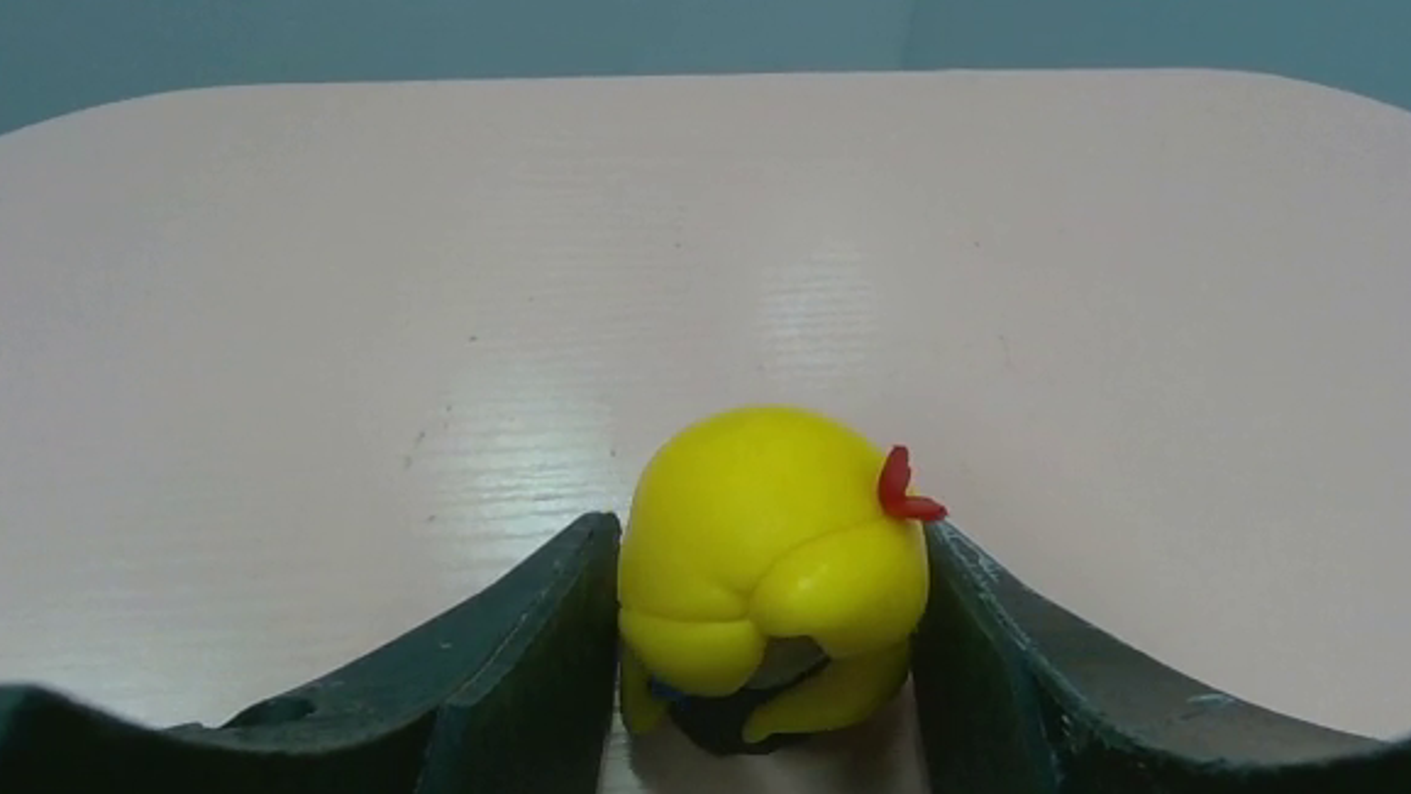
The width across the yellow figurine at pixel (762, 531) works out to 3.4 cm.
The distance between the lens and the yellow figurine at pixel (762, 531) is 9.9 cm.
